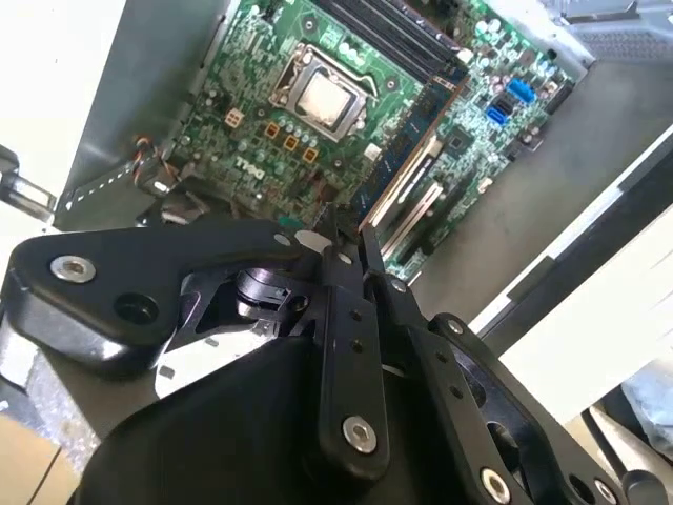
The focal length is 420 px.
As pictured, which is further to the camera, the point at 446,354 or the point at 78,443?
the point at 446,354

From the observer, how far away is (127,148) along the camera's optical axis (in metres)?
0.282

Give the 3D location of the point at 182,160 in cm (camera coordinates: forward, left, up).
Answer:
(35.5, 13.1, 7.8)

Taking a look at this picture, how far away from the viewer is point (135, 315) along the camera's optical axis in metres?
0.071

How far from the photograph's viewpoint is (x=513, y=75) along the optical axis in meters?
0.319

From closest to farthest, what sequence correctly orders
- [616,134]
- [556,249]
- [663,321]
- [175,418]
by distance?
[175,418], [556,249], [616,134], [663,321]

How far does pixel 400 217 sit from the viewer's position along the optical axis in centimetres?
37.3

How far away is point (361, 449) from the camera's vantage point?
6.1 cm

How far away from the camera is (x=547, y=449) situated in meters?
0.082

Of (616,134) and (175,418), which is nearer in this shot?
(175,418)

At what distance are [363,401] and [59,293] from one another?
2.03 inches

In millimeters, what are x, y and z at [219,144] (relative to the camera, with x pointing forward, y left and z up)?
(354, 99, 91)

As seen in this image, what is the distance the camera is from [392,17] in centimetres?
29.8

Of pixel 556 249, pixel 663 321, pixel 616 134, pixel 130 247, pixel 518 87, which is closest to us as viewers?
pixel 130 247

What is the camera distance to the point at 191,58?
0.305 meters

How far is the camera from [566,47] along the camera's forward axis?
0.317 m

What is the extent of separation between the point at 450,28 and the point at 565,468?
1.015ft

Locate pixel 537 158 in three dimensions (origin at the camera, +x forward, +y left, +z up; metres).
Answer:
(0.320, -0.157, 0.072)

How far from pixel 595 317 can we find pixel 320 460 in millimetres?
482

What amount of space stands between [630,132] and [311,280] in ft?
0.771

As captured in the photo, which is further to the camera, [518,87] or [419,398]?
[518,87]
